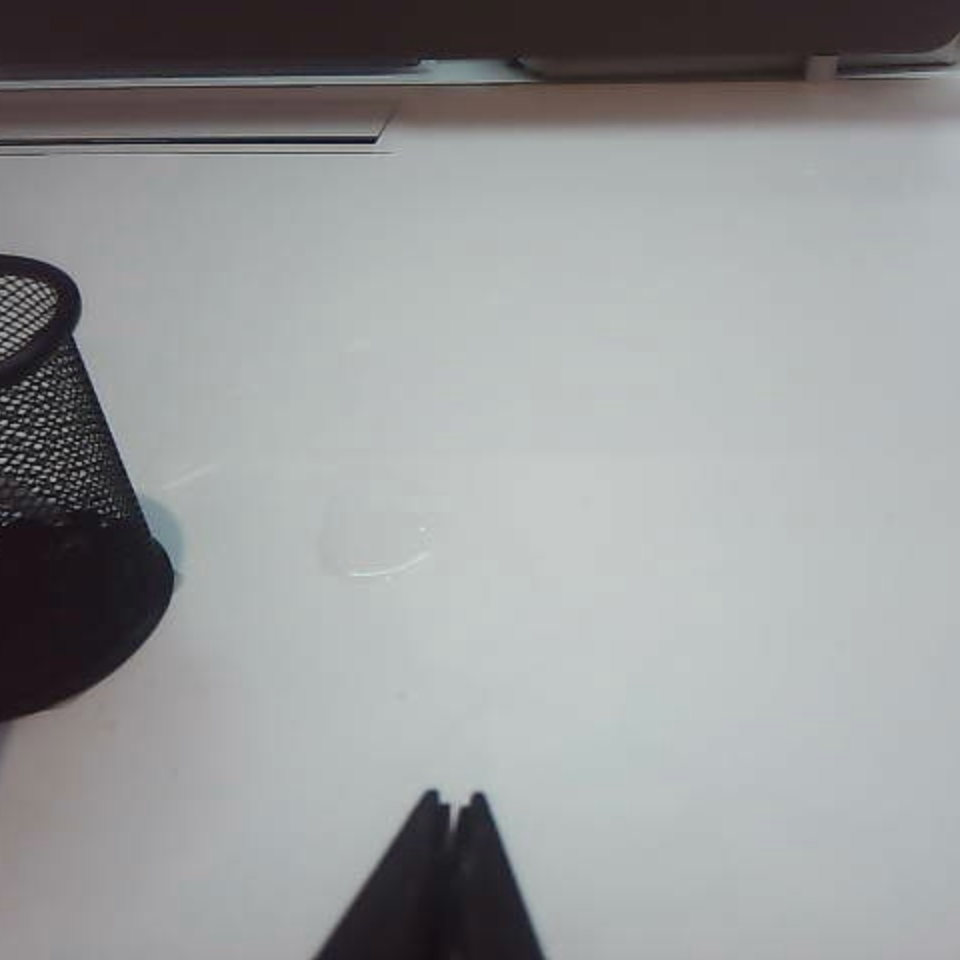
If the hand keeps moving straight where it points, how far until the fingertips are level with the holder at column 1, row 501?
5.1 in.

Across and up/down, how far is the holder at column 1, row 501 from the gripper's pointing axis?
Left: 5.2 in; down: 1.8 in.

